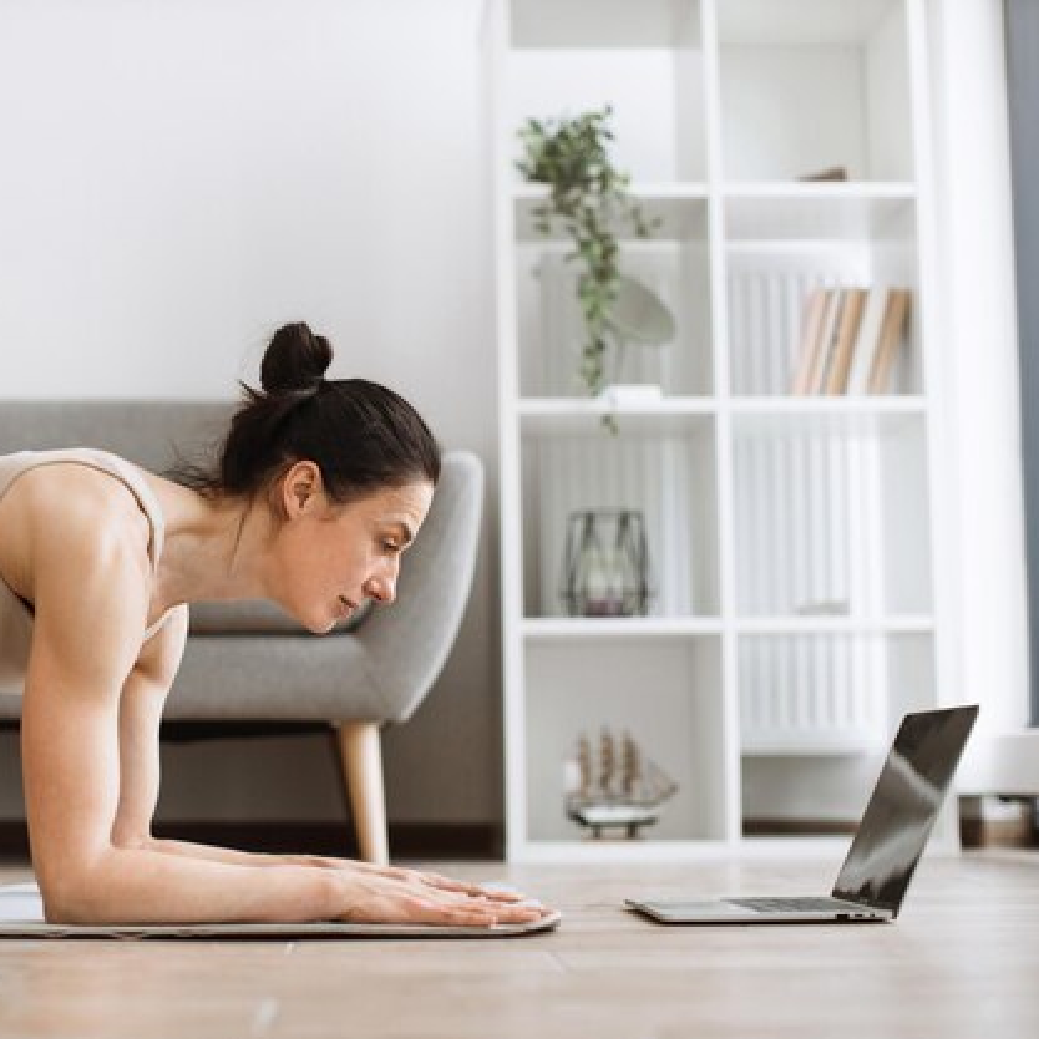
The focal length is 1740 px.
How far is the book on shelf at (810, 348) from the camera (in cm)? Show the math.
Endpoints: (826, 288), (805, 395)
Actual size ≈ 22.4 cm
Apparent size = √((826 − 805)² + (395 − 288)²) = 109 px
Depth = focal length × actual size / apparent size = 1740 × 22.4 / 109 = 357.6 cm
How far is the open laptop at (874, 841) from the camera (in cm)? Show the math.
Endpoints: (651, 921), (975, 705)
Actual size ≈ 39.0 cm
Apparent size = √((975 − 651)² + (921 − 705)²) = 389 px
Depth = focal length × actual size / apparent size = 1740 × 39.0 / 389 = 174.4 cm
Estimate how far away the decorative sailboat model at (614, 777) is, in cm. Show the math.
Endpoints: (564, 787), (679, 787)
Actual size ≈ 23.9 cm
Apparent size = 679 − 564 = 115 px
Depth = focal length × actual size / apparent size = 1740 × 23.9 / 115 = 361.6 cm
